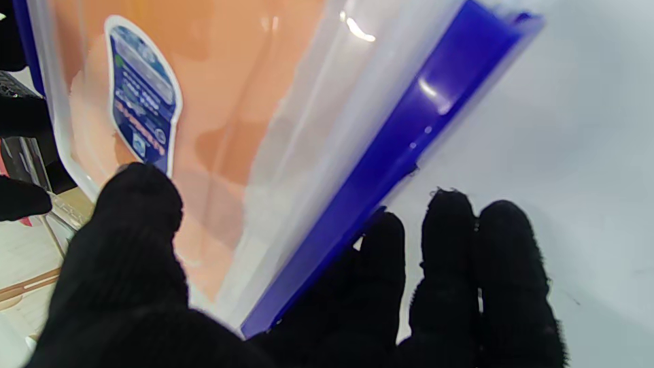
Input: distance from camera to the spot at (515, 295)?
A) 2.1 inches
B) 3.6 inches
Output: B)
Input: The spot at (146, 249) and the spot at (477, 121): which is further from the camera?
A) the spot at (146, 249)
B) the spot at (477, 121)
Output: B)
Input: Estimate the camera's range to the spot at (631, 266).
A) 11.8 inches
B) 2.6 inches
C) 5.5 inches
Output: C)
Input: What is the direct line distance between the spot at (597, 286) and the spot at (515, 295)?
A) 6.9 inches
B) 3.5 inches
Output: B)
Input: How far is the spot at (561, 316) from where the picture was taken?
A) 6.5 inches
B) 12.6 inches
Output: A)
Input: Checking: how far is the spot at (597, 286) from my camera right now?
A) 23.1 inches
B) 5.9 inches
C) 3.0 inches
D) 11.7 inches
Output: B)
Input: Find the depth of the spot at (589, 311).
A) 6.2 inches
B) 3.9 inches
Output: A)
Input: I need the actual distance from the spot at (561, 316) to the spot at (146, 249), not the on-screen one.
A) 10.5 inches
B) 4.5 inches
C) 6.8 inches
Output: C)
